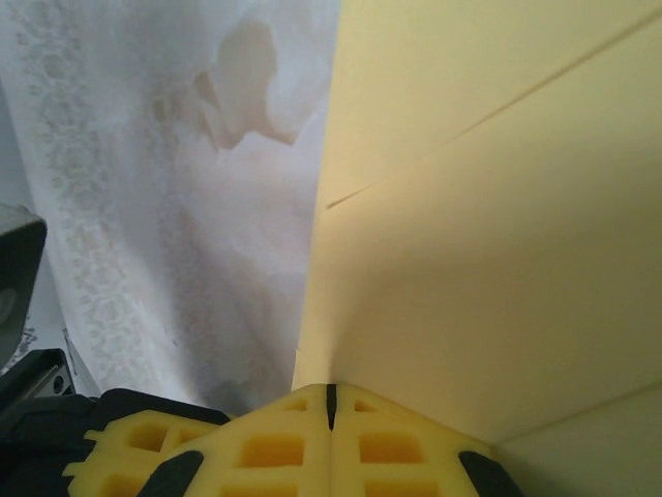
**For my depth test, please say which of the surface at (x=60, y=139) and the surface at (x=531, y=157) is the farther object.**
surface at (x=60, y=139)

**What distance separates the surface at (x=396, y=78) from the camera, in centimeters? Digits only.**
6.3

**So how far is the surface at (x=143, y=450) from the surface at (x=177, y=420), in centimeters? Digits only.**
1.4

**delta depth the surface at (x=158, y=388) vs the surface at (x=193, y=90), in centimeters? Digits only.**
12.0

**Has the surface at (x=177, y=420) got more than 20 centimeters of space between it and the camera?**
Nope

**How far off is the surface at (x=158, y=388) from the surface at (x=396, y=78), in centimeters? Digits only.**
22.9

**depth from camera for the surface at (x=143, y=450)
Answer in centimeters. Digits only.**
10.6

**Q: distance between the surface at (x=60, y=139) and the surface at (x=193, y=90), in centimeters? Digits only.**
22.4

